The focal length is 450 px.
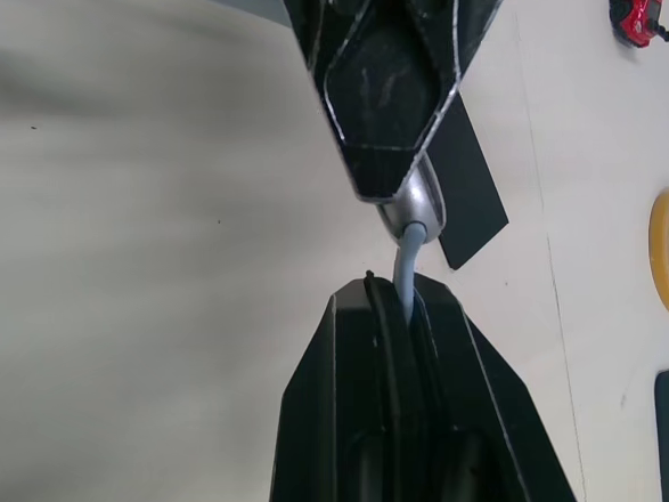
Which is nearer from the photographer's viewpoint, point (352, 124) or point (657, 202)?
point (352, 124)

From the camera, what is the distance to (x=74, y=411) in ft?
0.381

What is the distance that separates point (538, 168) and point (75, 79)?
245 millimetres

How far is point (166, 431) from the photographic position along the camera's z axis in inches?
5.04

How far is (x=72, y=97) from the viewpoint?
12.1cm

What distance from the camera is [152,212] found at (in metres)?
0.131

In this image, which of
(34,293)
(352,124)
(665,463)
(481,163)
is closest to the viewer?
(352,124)

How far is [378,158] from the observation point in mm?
65

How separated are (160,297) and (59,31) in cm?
7.9

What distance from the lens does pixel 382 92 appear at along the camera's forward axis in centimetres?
6.1

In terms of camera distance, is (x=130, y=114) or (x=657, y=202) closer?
(x=130, y=114)

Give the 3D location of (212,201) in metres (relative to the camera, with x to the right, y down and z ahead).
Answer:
(-0.039, -0.016, 0.141)

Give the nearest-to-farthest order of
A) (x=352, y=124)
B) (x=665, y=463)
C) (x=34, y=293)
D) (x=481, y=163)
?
(x=352, y=124)
(x=34, y=293)
(x=481, y=163)
(x=665, y=463)

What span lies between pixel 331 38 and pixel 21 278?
10.2cm

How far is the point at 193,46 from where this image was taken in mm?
138

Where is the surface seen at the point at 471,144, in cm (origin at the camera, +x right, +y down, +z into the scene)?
(7.0, -5.5, 22.7)

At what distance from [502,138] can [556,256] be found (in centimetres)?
8.4

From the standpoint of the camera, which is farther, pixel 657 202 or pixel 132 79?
pixel 657 202

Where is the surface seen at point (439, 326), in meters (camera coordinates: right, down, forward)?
(0.017, 0.012, 0.071)

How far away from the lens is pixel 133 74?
131 millimetres

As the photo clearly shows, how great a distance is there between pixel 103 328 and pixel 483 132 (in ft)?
0.663

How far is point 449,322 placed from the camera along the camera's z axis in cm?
7.2
